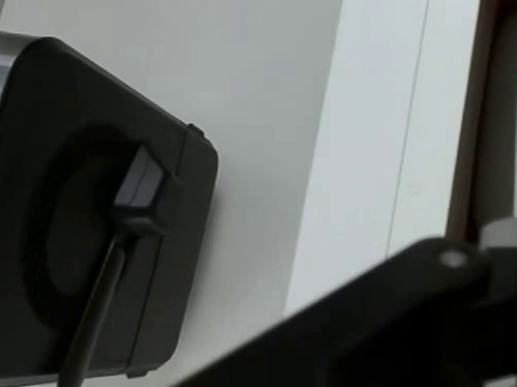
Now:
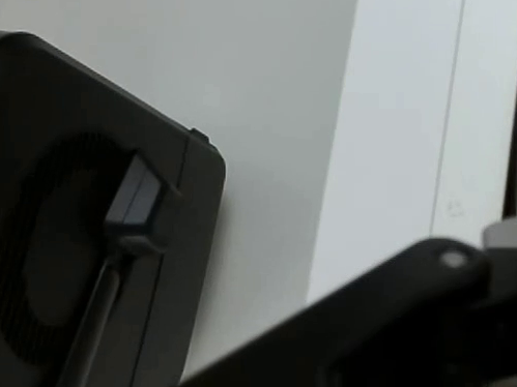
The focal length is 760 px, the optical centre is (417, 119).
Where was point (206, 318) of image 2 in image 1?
[200, 291]
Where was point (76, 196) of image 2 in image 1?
[90, 180]
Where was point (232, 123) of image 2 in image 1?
[226, 119]
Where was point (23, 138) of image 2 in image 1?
[48, 128]
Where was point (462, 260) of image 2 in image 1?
on the gripper
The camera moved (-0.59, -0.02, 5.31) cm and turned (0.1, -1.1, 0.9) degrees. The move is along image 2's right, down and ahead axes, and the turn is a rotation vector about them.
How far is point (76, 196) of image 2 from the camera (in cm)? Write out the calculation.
Same point in image 1: (90, 180)
Lens distortion: small
Corrected for the turn = (90, 180) rotated by (-0.1, 1.1, -0.9) degrees = (108, 186)
Parallax in x = 108 - 76 = 32 px
Pixels from centre = 108 - 417 = -309 px
Depth = (focal length * move right - pixels from centre * move ahead) / parallax = (760 * (-0.59) - (-309) * 5.31) / 32 = (-448.4 - (-1640.79)) / 32 = 1192.39 / 32 = 37.3 cm
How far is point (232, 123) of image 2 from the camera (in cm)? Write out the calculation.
Same point in image 1: (226, 119)
Lens distortion: small
Corrected for the turn = (226, 119) rotated by (-0.1, 1.1, -0.9) degrees = (241, 123)
Parallax in x = 241 - 232 = 9 px, too small to triangulate
Depth by eye ≈ 59.1 cm
